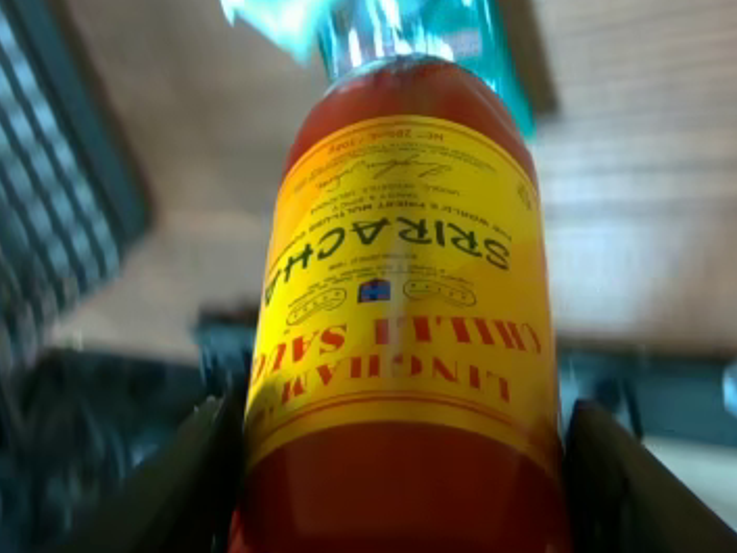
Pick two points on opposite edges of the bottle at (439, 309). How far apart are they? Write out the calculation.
Real size ~ 4.1 cm
Edges: (262, 309), (548, 309)
Size in the image = 548 - 262 = 286 px
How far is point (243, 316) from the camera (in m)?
0.612
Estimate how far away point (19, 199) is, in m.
0.526
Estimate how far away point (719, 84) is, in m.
0.319
